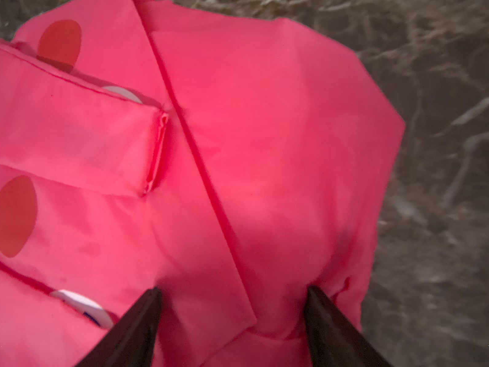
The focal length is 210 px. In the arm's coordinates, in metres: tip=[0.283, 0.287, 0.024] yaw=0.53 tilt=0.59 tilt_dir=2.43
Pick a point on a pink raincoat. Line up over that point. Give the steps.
Pink raincoat: at (254, 159)
Spot straight below the gripper: (229, 301)
Offset right in the picture ≈ 0.012 m
Offset up in the picture ≈ 0.060 m
Picture right, in the arm's axes = (cos(yaw), sin(yaw)) = (cos(0.53), sin(0.53)) = (0.863, 0.506)
Picture up, in the arm's axes = (-sin(yaw), cos(yaw)) = (-0.506, 0.863)
Move = offset right * picture right + offset up * picture up = 0.012 * (0.863, 0.506) + 0.060 * (-0.506, 0.863) = (-0.020, 0.058) m
New position = tip + move = (0.283, 0.287) + (-0.020, 0.058) = (0.263, 0.345) m
Distance to move = sqrt((-0.020)^2 + 0.058^2) = 0.061 m
Already lined up (within 0.02 m)? 0.061 >= 0.02, so no
